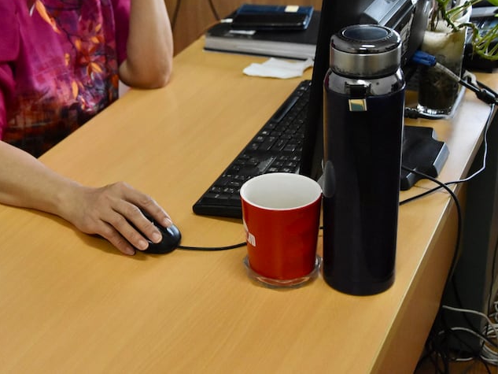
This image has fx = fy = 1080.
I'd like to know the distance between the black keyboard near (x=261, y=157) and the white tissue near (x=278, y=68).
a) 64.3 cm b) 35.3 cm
b) 35.3 cm

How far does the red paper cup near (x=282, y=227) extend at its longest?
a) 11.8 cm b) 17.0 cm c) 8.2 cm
a) 11.8 cm

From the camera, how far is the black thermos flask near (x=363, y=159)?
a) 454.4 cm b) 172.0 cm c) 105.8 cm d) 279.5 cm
c) 105.8 cm

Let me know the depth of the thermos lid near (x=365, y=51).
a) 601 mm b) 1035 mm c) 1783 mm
b) 1035 mm

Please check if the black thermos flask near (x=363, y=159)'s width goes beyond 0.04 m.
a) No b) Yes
b) Yes

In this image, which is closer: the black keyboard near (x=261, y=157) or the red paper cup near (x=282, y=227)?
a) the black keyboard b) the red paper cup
b) the red paper cup

